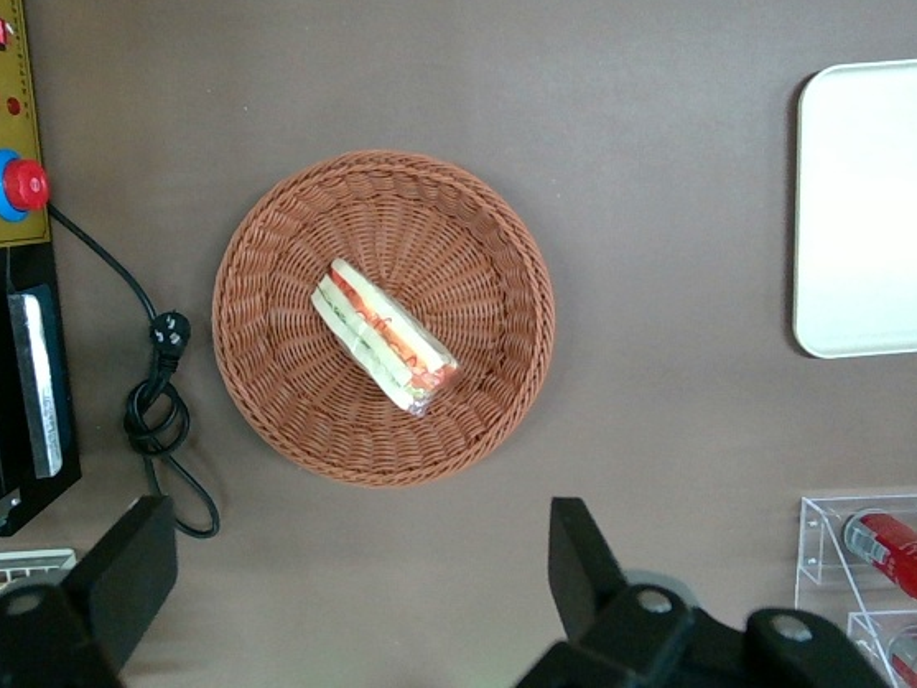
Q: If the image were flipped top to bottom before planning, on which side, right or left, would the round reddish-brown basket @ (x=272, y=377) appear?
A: left
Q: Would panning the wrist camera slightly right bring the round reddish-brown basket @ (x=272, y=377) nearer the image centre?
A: no
